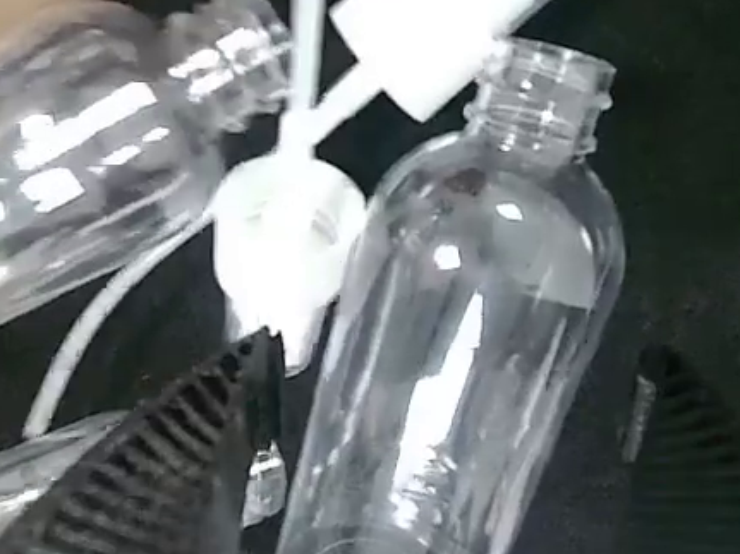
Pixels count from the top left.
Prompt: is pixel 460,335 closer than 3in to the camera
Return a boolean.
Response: False

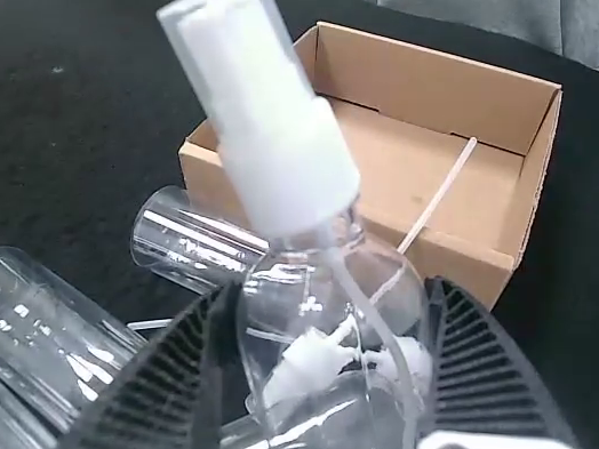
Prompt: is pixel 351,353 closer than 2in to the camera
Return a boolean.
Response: False

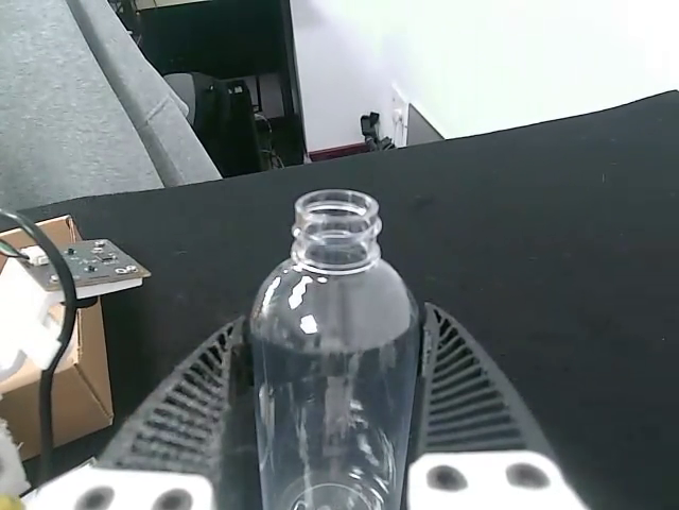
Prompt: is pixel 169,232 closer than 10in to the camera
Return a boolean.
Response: False

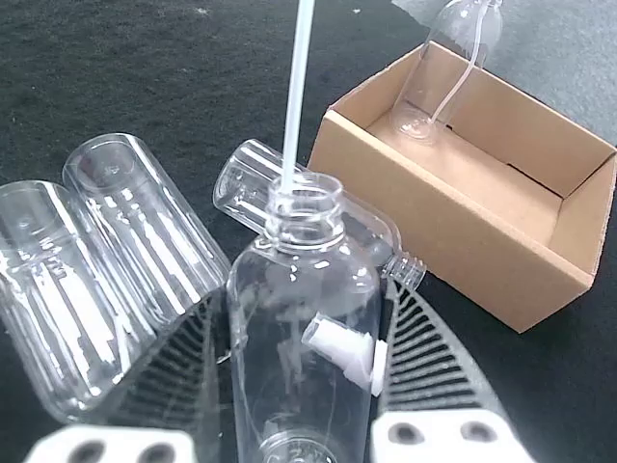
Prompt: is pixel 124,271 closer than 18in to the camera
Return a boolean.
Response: True

